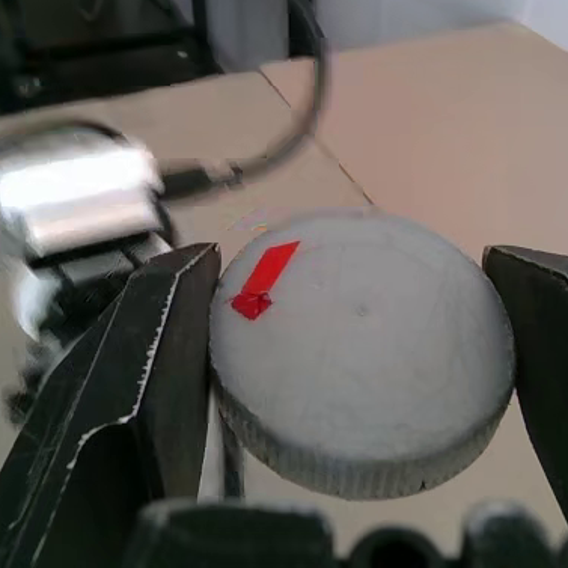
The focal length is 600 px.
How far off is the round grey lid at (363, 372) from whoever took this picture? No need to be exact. Maybe 8cm.
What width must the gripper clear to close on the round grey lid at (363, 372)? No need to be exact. About 4cm, judging by the image.
